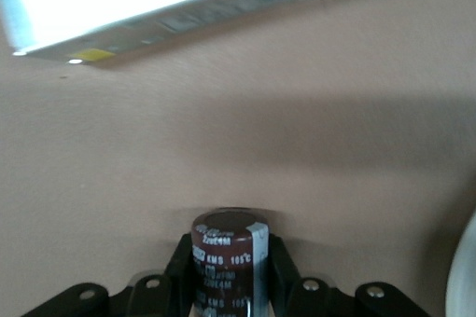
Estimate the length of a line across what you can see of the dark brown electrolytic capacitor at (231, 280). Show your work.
Real size: about 2.5 cm
Opposite edges: (198, 280), (267, 280)
Size in the image = 267 - 198 = 69 px
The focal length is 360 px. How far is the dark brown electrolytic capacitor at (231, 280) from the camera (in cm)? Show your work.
Depth = focal length * real size / size in the image = 360 * 2.5 / 69 = 13.0 cm
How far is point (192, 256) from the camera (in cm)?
14.6
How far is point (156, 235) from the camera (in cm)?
16.0
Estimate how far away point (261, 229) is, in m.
0.133
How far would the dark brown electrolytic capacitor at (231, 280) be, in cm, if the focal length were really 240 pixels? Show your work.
Depth = focal length * real size / size in the image = 240 * 2.5 / 69 = 8.7 cm
